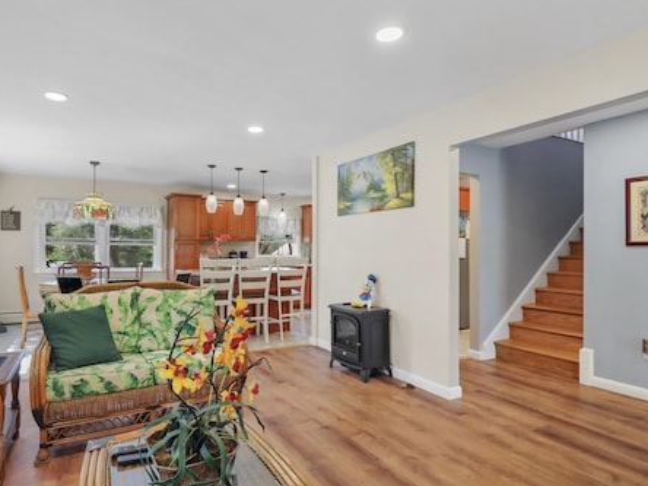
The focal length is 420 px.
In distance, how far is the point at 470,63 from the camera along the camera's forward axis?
2.77 m

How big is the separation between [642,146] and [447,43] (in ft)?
7.55

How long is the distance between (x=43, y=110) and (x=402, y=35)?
2.98 m

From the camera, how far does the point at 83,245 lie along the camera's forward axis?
6807mm

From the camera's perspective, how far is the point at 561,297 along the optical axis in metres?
4.86

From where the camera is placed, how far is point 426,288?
3.71 meters

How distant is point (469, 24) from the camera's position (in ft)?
7.53

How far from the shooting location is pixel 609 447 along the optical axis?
2.65m

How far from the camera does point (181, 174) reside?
254 inches

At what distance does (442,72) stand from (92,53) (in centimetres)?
221

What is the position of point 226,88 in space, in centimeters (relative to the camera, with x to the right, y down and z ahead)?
(-72, -113, 308)

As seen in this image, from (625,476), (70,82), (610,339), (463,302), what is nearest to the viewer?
(625,476)

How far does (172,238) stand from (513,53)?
19.6 ft

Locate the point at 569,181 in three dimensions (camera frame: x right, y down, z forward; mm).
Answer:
(2988, -741, 5432)

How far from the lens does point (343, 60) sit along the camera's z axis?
268cm

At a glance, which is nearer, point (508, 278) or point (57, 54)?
point (57, 54)

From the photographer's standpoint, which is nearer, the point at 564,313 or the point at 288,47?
the point at 288,47

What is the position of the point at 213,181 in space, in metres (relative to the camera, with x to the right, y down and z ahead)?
(-1.90, -1.04, 7.11)

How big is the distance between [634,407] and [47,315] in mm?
4252

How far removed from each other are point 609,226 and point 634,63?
74.2 inches

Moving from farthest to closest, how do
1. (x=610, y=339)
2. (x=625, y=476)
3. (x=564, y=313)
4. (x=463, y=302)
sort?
(x=463, y=302) > (x=564, y=313) > (x=610, y=339) > (x=625, y=476)

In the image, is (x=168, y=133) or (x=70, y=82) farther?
(x=168, y=133)

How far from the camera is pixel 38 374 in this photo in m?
2.22
